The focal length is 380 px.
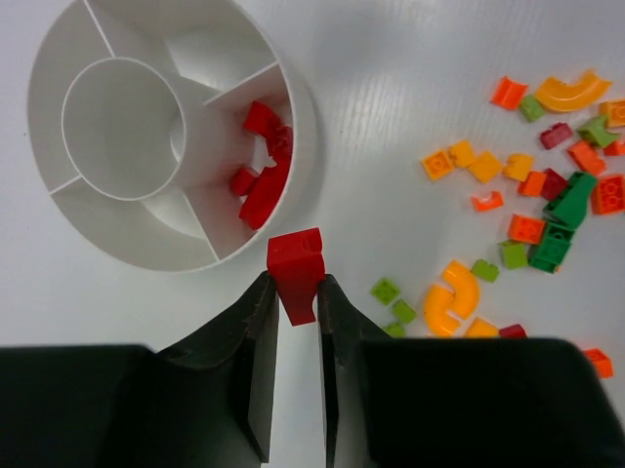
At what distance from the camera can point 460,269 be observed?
26.8 centimetres

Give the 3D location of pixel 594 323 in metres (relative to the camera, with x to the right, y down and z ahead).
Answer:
(0.195, 0.062, 0.265)

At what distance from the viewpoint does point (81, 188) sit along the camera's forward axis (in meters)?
0.22

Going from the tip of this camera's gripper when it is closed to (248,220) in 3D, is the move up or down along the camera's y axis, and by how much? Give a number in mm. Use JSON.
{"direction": "up", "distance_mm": 27}

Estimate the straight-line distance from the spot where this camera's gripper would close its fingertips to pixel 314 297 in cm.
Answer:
0.9

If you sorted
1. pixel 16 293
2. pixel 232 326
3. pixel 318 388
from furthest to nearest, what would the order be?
pixel 16 293
pixel 318 388
pixel 232 326

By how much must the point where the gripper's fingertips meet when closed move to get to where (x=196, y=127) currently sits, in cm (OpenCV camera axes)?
(-4.7, -6.7, 2.4)

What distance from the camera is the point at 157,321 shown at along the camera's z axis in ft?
1.06

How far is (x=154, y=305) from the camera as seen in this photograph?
32.1 cm

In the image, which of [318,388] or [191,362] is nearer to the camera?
[191,362]

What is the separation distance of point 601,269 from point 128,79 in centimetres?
31.0

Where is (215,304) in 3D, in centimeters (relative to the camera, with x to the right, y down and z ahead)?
(-8.2, 5.7, 31.1)

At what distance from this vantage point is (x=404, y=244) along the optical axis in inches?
10.86

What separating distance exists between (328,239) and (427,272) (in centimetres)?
7.6

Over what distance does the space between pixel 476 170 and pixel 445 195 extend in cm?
2.6

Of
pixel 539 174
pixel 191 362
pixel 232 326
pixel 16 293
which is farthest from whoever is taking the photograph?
pixel 16 293

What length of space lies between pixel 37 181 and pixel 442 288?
0.34 metres

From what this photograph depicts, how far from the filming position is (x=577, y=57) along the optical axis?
9.25 inches

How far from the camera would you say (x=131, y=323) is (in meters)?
0.33

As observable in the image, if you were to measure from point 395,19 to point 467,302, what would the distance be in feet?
0.65

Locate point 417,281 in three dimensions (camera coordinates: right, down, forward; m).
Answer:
(0.074, 0.034, 0.280)

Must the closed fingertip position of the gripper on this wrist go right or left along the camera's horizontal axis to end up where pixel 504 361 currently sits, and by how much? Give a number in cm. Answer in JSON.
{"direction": "right", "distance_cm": 2.3}

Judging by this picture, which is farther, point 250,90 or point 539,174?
point 539,174

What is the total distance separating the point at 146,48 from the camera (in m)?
0.23

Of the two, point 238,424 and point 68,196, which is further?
point 68,196

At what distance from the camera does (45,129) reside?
20.8cm

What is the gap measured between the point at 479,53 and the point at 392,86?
0.06 meters
